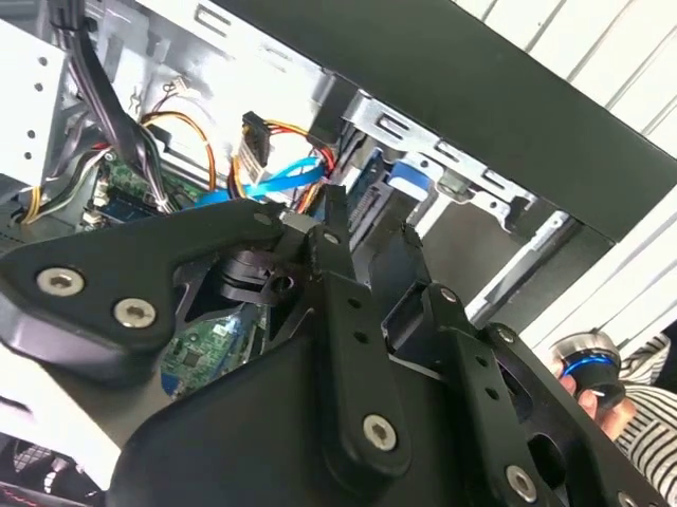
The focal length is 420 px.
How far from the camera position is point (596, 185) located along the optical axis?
15.5 cm

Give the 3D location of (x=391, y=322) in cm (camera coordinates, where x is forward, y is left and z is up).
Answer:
(12.6, -1.7, -2.1)

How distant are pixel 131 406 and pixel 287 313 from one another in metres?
0.05

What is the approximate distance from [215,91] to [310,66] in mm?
193

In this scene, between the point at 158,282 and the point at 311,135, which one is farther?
the point at 311,135

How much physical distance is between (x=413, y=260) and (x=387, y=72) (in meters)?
0.06

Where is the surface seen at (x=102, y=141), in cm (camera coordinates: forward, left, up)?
(28.9, 16.3, 7.7)

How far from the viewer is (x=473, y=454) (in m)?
0.07

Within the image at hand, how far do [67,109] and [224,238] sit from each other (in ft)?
0.67

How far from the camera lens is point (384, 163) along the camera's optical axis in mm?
178

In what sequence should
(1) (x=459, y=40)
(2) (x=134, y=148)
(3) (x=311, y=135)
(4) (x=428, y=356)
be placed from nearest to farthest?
1. (4) (x=428, y=356)
2. (1) (x=459, y=40)
3. (3) (x=311, y=135)
4. (2) (x=134, y=148)

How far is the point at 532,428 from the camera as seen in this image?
0.322 ft

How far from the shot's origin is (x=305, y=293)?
4.06 inches

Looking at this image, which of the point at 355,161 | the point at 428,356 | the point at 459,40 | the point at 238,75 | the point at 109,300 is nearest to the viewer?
the point at 109,300

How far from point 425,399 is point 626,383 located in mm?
714

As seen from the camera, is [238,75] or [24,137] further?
[238,75]

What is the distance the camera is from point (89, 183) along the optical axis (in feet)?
1.10

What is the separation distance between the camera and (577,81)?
0.30m

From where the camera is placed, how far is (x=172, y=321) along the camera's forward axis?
0.226ft

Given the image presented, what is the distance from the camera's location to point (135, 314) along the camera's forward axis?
0.219 ft

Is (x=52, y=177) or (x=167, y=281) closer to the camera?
(x=167, y=281)

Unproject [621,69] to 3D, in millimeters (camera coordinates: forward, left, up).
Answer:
(297, -204, 131)

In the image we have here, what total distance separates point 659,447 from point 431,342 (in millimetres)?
760
